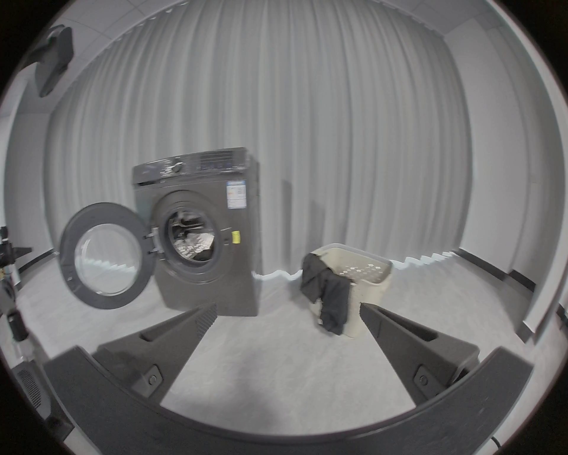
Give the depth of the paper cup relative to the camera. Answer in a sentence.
This image doesn't seem to have a paper cup in it.
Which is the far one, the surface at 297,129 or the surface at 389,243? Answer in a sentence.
My answer is the surface at 389,243.
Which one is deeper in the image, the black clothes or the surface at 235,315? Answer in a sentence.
The surface at 235,315 is the farther one.
